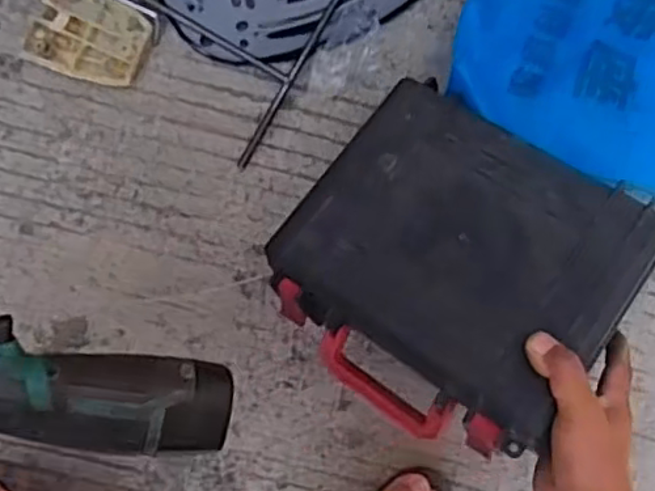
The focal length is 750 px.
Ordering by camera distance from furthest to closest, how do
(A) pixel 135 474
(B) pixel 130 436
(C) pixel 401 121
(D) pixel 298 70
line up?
(A) pixel 135 474 → (D) pixel 298 70 → (C) pixel 401 121 → (B) pixel 130 436

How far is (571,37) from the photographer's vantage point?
66.0cm

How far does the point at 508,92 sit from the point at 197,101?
307 millimetres

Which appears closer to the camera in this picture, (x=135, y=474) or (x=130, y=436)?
(x=130, y=436)

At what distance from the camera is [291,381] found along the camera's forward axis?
808mm

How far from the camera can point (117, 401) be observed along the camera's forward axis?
423 mm

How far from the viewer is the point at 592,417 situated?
0.52 meters

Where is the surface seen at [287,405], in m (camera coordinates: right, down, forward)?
(-0.037, 0.166, 0.811)

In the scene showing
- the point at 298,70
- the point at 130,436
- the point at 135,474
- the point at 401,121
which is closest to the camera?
the point at 130,436

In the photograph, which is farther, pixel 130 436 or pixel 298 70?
pixel 298 70

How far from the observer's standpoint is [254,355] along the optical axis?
2.621 feet

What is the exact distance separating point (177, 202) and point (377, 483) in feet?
1.20

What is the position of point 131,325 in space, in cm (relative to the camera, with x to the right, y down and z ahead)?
(-19.0, 7.8, 79.5)

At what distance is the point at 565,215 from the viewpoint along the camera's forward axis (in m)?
0.57

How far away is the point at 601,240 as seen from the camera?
55.6cm

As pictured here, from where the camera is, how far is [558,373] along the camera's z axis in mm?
526

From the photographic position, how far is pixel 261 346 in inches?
31.44

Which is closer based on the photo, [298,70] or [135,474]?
[298,70]

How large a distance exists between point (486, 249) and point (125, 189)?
378mm

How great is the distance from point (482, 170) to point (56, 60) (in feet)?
1.38

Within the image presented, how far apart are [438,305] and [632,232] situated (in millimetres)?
161

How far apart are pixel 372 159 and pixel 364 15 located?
178 mm

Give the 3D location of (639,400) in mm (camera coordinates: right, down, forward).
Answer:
(353, 174, 813)
